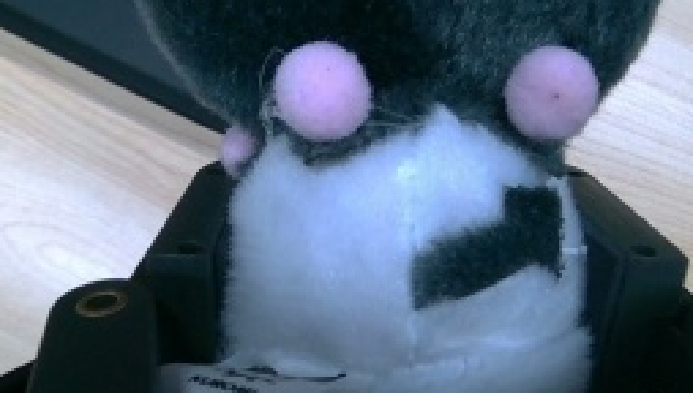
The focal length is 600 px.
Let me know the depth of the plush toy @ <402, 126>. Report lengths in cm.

The camera is 7.1 centimeters from the plush toy @ <402, 126>.

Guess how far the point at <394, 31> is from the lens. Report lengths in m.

Close to 0.068 meters.

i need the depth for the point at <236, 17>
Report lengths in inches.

I'd estimate 2.7 inches.

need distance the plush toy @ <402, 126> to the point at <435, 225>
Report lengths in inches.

0.5 inches or so.

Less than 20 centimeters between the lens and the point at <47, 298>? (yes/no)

no

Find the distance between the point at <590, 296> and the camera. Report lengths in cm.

8.2 centimeters, roughly.

